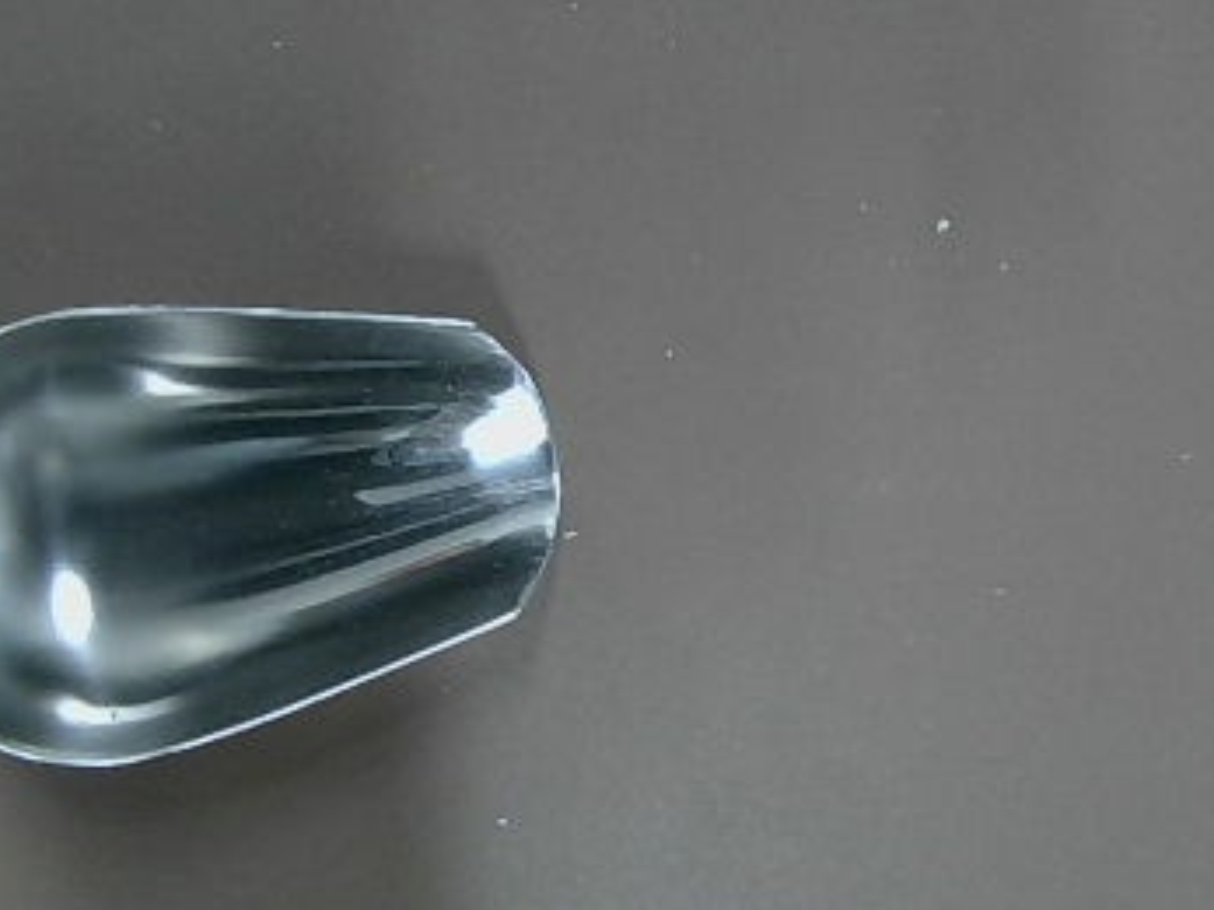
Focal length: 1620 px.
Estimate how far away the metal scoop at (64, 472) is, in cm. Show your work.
Real span ≈ 9.6 cm
Edges: (64, 313), (64, 761)
Span in the image = 761 − 313 = 448 px
Distance from the camera = focal length × real span ÷ span in the image = 1620 × 9.6 ÷ 448 = 34.7 cm
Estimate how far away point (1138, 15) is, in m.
0.373
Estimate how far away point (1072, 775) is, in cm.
38.8
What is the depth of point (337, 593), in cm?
36.3
